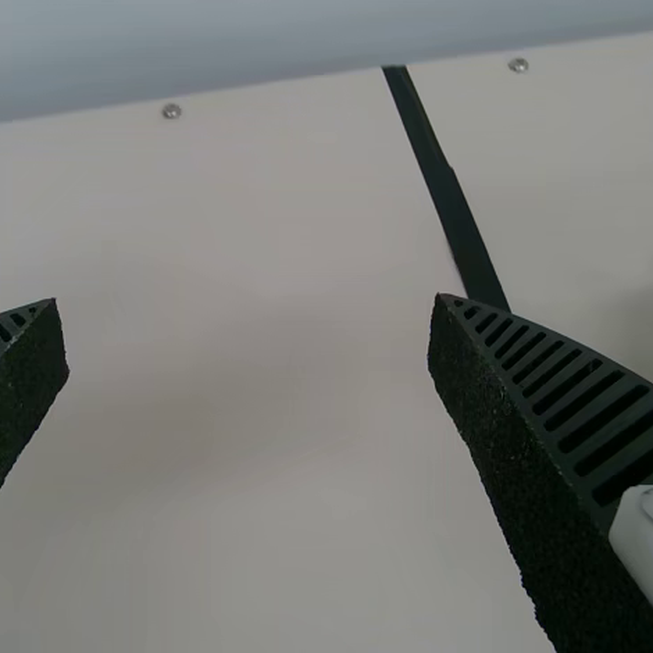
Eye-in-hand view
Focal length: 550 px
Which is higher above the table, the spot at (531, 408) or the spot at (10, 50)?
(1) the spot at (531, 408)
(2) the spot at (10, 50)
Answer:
1
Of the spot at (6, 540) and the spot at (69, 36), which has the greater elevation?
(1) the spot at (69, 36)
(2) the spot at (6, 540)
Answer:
1
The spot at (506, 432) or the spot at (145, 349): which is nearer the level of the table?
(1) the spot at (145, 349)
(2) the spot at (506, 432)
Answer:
1
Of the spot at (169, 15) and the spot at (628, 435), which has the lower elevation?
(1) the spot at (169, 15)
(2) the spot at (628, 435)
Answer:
1
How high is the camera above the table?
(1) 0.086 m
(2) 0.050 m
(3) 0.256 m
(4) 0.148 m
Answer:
3
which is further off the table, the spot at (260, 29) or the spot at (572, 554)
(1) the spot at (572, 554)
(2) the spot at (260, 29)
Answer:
1
